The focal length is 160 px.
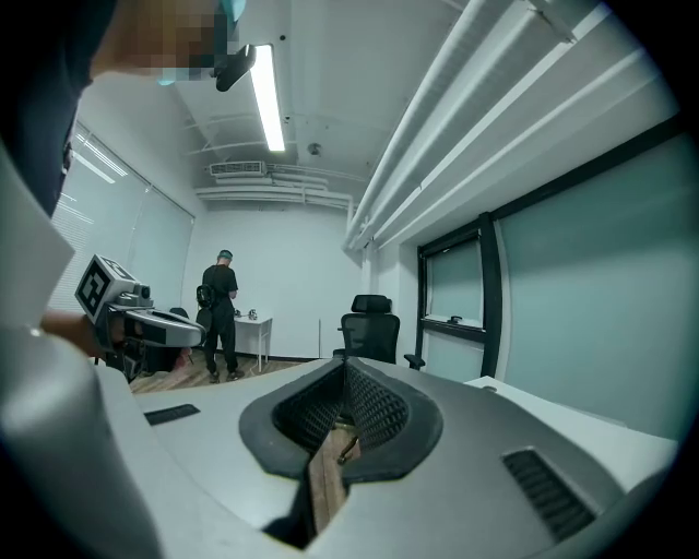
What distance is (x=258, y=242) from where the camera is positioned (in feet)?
8.794

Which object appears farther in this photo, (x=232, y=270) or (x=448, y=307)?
(x=232, y=270)

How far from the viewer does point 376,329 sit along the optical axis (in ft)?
4.655

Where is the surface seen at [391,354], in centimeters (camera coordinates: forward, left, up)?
(134.1, -37.8, -68.5)

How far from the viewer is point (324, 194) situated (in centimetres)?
253.3

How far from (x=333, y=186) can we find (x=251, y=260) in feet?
6.561

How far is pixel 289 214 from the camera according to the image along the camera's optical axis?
286.5 cm

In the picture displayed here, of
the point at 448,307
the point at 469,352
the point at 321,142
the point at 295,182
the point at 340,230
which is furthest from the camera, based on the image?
the point at 340,230

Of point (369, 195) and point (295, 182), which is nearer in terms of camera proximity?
point (369, 195)

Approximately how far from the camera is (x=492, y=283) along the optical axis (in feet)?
3.086

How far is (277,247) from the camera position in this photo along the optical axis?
2746 millimetres

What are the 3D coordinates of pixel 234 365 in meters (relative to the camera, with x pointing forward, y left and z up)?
(1.702, 1.452, -1.133)

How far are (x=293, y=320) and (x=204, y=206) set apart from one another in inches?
110.78

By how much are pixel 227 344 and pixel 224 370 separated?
0.605 meters

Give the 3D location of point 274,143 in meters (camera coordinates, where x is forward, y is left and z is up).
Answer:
(1.528, 0.864, 1.559)

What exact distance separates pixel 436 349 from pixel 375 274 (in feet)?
4.620

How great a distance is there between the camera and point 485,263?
3.300 ft

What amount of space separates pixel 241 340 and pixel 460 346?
10.084ft

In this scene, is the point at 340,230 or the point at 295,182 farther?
the point at 340,230

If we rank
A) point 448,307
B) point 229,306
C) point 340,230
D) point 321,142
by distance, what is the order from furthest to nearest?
1. point 340,230
2. point 321,142
3. point 229,306
4. point 448,307

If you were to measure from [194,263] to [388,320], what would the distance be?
3.299m

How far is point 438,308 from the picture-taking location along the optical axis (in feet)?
5.403

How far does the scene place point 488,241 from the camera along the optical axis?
0.979m
